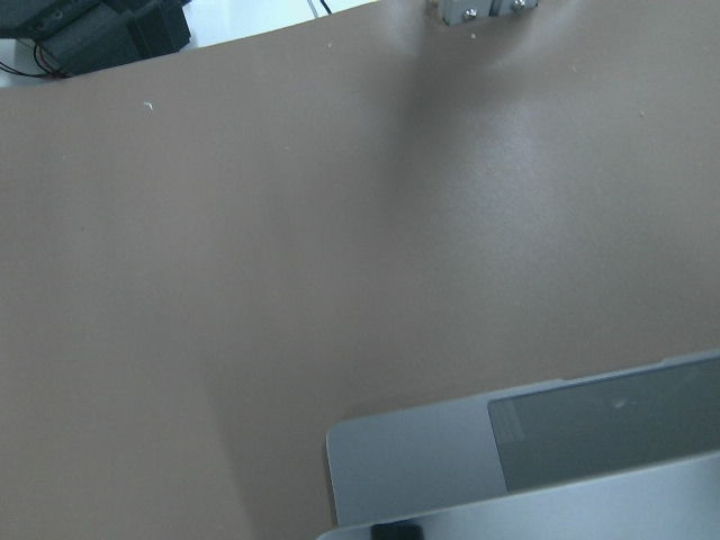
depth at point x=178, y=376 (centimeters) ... 28.8
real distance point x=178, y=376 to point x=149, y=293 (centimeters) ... 5.2
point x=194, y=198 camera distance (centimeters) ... 31.8
